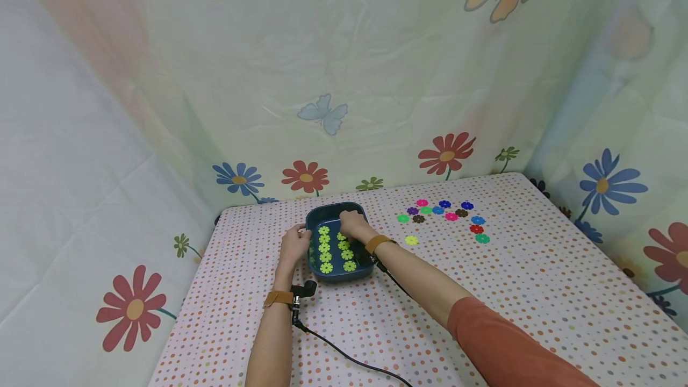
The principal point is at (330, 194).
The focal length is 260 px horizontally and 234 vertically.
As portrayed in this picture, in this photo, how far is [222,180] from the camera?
82.1 centimetres

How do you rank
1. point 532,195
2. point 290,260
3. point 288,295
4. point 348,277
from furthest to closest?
1. point 532,195
2. point 348,277
3. point 290,260
4. point 288,295

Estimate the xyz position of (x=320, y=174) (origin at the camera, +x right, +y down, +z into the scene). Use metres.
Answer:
(-0.030, -0.071, 0.805)

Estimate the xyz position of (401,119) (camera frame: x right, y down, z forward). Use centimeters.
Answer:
(18.3, -21.6, 65.9)

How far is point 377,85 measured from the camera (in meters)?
0.59

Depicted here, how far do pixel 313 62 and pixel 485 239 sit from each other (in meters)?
0.62

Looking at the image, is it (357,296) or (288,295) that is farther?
(357,296)

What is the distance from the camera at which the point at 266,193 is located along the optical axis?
88.0 cm

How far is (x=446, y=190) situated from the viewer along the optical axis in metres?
0.80

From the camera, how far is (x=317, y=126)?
66.2cm

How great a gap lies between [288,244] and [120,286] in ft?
1.11

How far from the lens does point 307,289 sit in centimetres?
54.7

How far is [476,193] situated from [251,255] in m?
0.70

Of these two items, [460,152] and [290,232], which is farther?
[460,152]

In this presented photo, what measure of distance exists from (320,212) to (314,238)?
0.09m

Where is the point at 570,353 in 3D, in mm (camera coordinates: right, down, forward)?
(420, 308, 446)

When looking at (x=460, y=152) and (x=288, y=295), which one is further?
(x=460, y=152)

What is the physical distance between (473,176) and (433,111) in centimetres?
32.8

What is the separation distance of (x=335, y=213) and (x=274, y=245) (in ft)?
0.69

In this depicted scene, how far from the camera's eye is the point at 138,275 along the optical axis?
0.55 meters

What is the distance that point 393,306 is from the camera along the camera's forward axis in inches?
22.02

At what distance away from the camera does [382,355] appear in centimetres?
49.3

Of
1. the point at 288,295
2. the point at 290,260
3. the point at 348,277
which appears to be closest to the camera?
the point at 288,295
